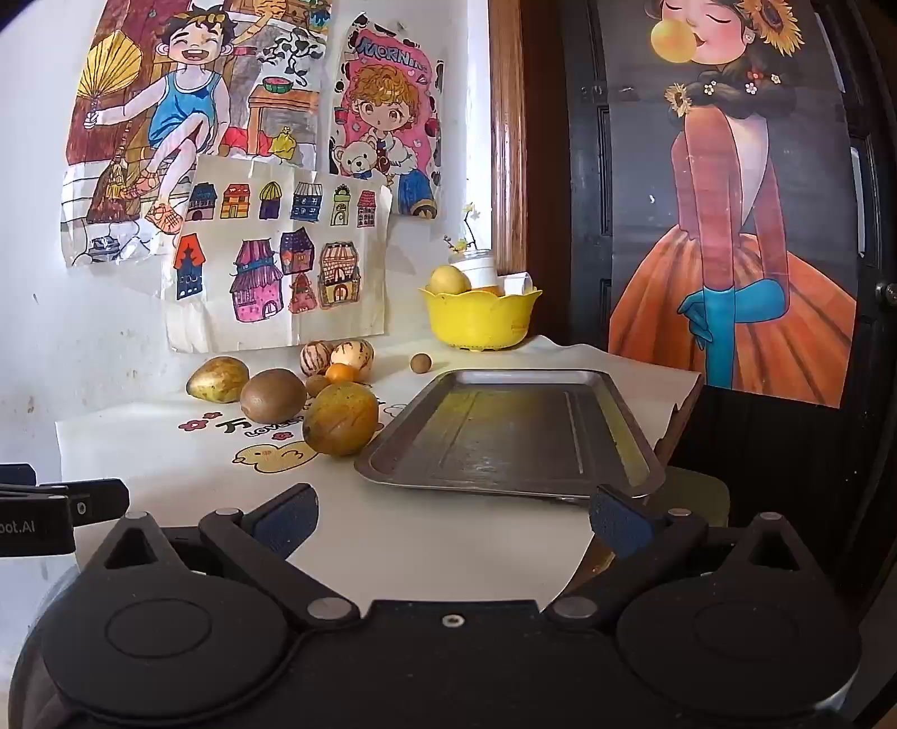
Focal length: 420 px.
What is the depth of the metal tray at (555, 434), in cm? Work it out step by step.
Physical size ≈ 20.5 cm
Opposite edges: (384, 430), (644, 436)
Size in pixels = √((644 − 384)² + (436 − 430)²) = 260 px
Depth = focal length × physical size ÷ size in pixels = 420 × 20.5 ÷ 260 = 33.1 cm
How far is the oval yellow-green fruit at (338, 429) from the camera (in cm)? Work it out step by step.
Physical size ≈ 5.6 cm
Opposite edges: (333, 455), (349, 382)
Size in pixels = √((349 − 333)² + (455 − 382)²) = 75 px
Depth = focal length × physical size ÷ size in pixels = 420 × 5.6 ÷ 75 = 31.4 cm
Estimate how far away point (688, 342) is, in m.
0.82
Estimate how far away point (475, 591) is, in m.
0.18
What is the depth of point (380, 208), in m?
0.65
